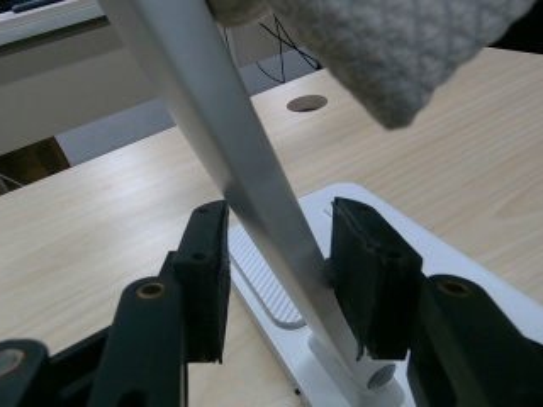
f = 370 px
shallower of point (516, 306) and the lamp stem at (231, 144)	lamp stem at (231, 144)
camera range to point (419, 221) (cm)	26.6
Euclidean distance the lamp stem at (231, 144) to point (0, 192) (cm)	193.7
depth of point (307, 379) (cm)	17.5
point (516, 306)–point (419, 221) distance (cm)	8.1
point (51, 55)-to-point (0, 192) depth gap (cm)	29.6
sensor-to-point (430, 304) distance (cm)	6.8
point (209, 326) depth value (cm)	7.5
